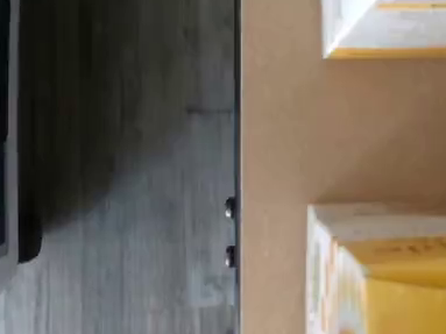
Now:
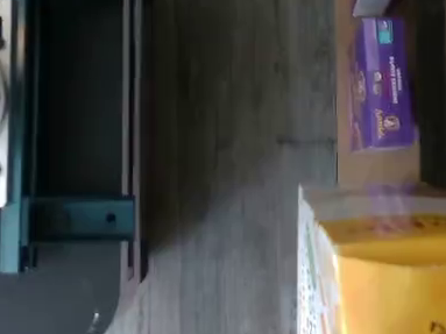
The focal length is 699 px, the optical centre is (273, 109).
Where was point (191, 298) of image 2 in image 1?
[94, 275]
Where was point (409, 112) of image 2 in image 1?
hidden
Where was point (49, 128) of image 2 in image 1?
out of view
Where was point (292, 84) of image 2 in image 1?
[203, 51]
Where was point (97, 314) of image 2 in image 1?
out of view
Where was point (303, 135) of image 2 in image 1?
[213, 105]
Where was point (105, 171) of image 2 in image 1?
out of view
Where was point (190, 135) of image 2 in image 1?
[93, 104]
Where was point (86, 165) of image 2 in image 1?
out of view
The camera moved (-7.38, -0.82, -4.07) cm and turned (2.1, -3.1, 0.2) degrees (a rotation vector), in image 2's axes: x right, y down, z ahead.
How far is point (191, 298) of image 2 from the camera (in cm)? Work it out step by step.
In image 1: (94, 275)
Lens distortion: small
Corrected for the turn = (94, 275) rotated by (-2.1, 3.1, -0.2) degrees = (133, 301)
Disparity in x = 133 - 191 = -58 px
Pixels from centre = 133 - 273 = -140 px
Depth = (focal length * move right - pixels from centre * move ahead) / disparity = (699 * (-7.38) - (-140) * (-4.07)) / (-58) = (-5158.62 - 569.8) / (-58) = -5728.42 / (-58) = 98.8 cm
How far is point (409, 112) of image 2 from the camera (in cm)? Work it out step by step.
In image 1: hidden, so can't triangulate
Depth: about 73.5 cm
